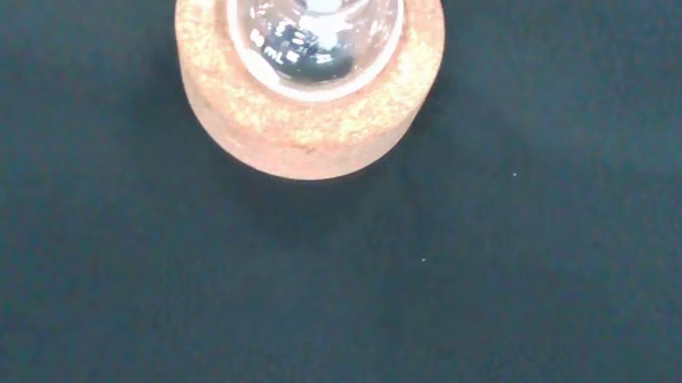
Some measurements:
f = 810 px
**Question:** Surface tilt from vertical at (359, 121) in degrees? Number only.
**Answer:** 78

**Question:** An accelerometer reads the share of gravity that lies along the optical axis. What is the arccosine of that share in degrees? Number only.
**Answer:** 19

